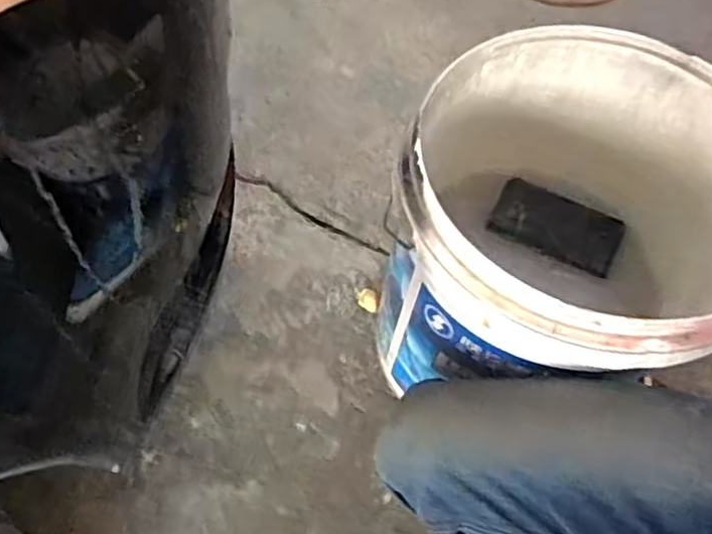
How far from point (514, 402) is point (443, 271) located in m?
0.125

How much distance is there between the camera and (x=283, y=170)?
3.285 feet

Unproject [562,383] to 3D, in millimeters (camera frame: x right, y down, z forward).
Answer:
(167, 97, 567)

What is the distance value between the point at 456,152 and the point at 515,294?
1.002 feet

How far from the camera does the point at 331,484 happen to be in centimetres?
78.1

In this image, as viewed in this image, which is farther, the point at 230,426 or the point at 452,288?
the point at 230,426

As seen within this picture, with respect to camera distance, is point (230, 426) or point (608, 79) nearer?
point (608, 79)

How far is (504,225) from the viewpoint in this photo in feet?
2.485

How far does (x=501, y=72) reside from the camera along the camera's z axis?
664 millimetres

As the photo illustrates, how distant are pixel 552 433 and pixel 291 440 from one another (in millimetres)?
362

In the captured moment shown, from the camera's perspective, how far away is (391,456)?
1.854 feet

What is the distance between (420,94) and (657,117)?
476 mm

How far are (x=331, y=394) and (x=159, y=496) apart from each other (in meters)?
0.245

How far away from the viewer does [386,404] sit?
2.731ft

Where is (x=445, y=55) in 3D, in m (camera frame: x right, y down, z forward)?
(0.145, -0.354, 1.159)

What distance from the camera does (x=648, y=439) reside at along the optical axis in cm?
51.7

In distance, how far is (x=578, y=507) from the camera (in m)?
0.517

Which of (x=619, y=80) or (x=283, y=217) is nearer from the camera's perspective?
(x=619, y=80)

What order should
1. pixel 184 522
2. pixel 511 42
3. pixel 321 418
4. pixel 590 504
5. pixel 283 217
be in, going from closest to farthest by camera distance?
pixel 590 504
pixel 511 42
pixel 184 522
pixel 321 418
pixel 283 217

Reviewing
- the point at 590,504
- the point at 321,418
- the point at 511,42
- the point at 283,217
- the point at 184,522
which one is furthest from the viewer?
the point at 283,217

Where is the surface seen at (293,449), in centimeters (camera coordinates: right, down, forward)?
(-7.8, 22.5, 79.6)

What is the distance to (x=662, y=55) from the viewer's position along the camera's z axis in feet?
2.116

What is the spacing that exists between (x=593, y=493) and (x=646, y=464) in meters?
0.042
